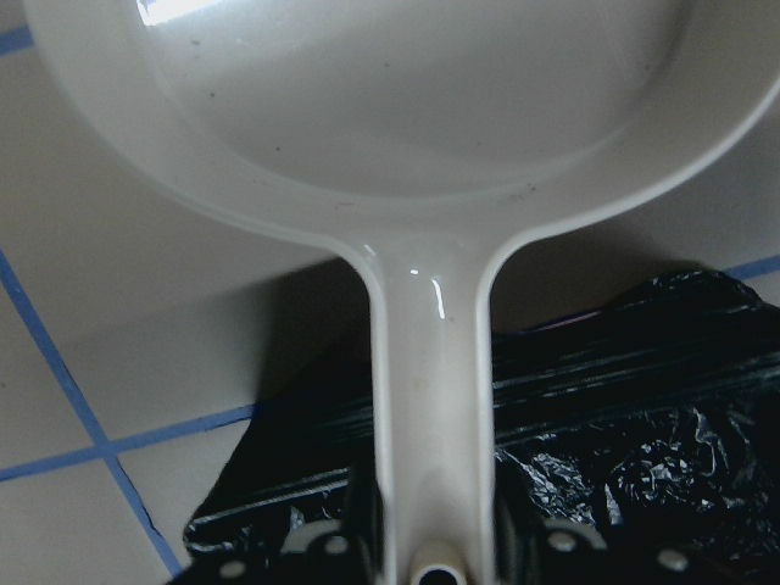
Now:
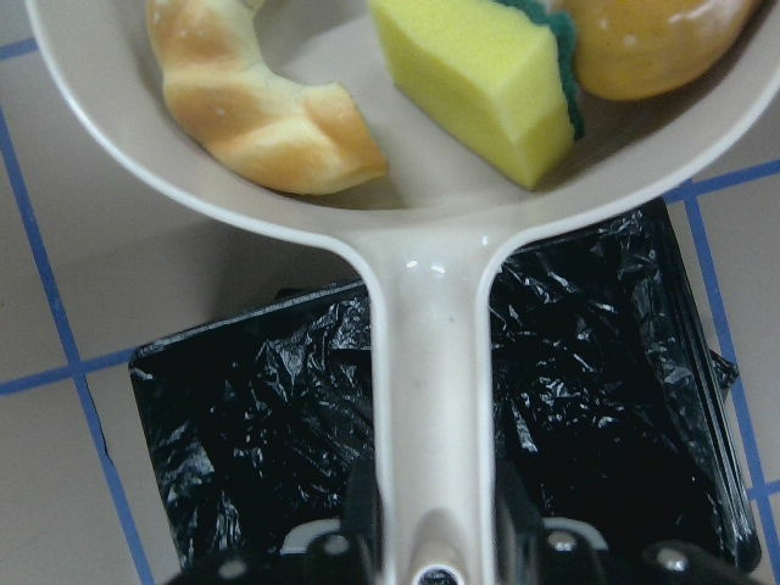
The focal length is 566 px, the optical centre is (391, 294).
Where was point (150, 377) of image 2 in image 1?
[213, 550]
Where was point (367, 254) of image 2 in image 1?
moved
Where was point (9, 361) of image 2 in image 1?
[26, 445]
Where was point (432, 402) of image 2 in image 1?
moved
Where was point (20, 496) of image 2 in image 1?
[67, 567]
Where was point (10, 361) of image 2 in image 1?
[27, 445]
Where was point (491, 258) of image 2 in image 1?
moved
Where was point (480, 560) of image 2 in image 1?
moved
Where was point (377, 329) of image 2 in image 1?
moved
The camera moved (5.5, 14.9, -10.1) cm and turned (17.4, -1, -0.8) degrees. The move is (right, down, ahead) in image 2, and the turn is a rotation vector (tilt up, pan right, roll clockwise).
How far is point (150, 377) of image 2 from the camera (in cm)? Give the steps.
Match in image 1: (213, 550)
Lens distortion: small
Corrected for the turn = (213, 550) rotated by (-17.4, 1, 0.8) degrees = (181, 793)
Disparity in y = 793 - 377 = 416 px
Pixels from centre = 793 - 294 = 499 px
Depth = (focal length * move down - pixels from centre * move ahead) / disparity = (566 * 14.9 - 499 * (-10.1)) / 416 = (8433.4 - (-5039.9)) / 416 = 13473.3 / 416 = 32.4 cm
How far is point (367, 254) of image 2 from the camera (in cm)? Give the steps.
Match in image 1: it moved, so can't triangulate
Estimated depth: about 15.2 cm
